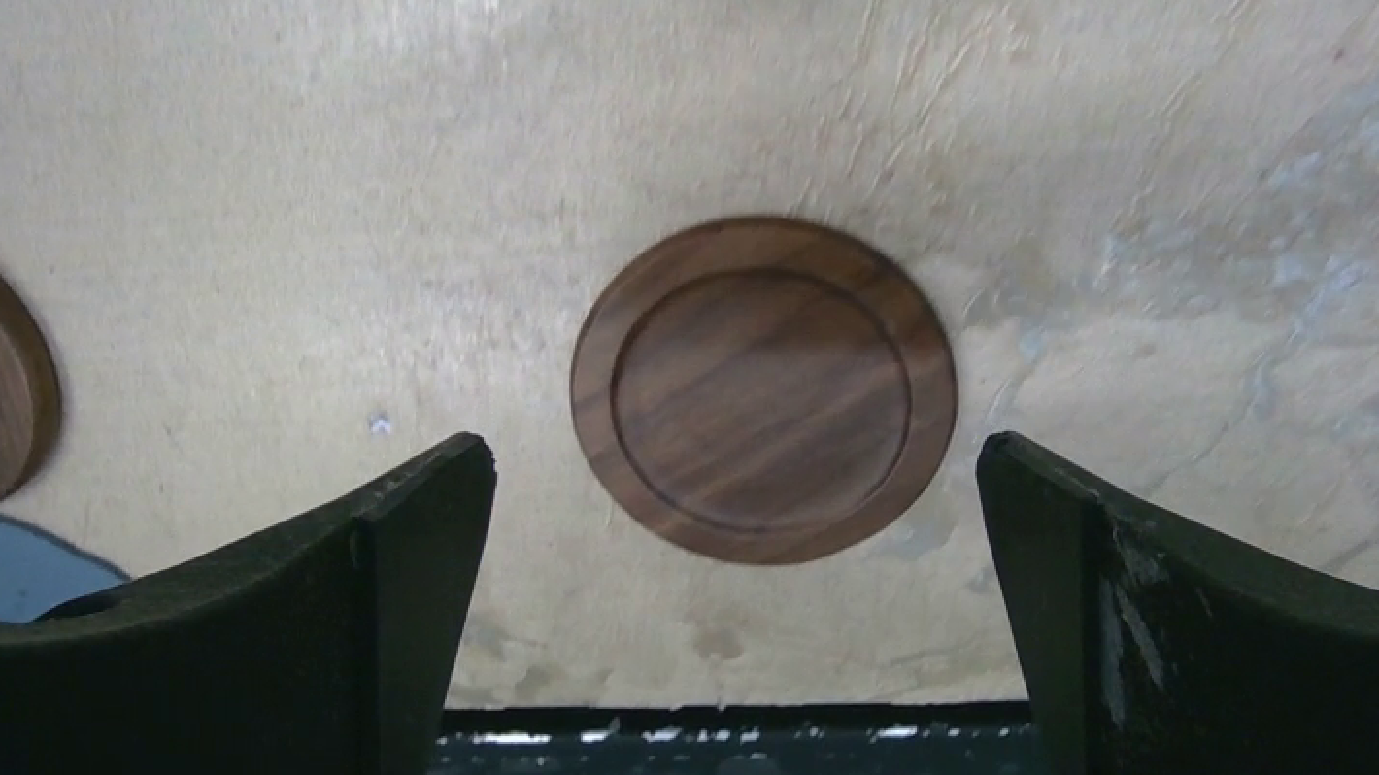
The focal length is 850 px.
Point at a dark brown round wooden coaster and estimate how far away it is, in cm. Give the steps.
Position in the image: (766, 373)
Endpoints: (571, 390), (954, 390)
Size in the image = 954 - 571 = 383 px
Actual size: about 8.9 cm
Distance from the camera = focal length * actual size / size in the image = 850 * 8.9 / 383 = 19.8 cm
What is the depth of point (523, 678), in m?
0.25
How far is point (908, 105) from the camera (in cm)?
17.3
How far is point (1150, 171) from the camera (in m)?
0.18
